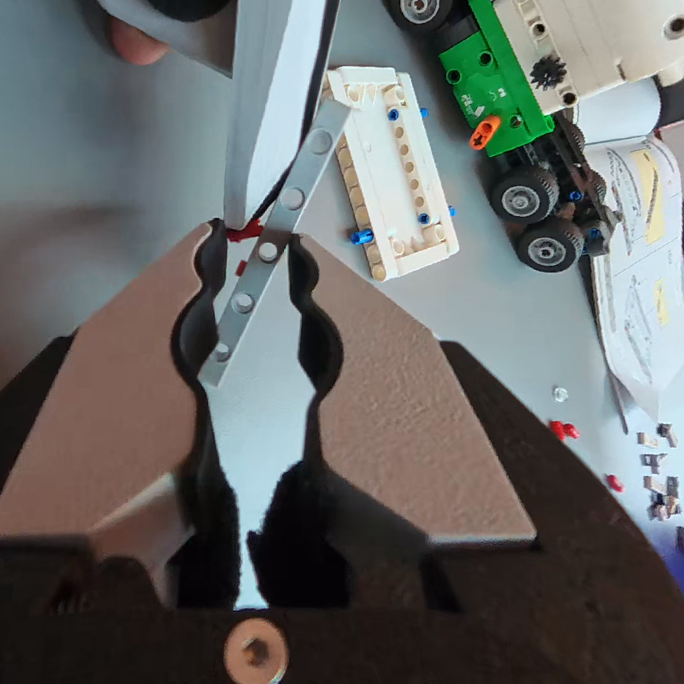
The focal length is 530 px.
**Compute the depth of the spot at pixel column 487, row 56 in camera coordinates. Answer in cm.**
approximately 24.0 cm

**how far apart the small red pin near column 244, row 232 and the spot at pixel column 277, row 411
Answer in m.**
approximately 0.064 m

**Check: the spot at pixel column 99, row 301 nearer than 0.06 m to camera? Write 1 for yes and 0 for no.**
0

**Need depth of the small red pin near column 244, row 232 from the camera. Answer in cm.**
approximately 14.2 cm

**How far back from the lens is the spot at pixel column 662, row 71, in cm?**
approximately 22.2 cm

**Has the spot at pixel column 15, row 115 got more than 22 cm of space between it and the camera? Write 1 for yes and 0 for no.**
0

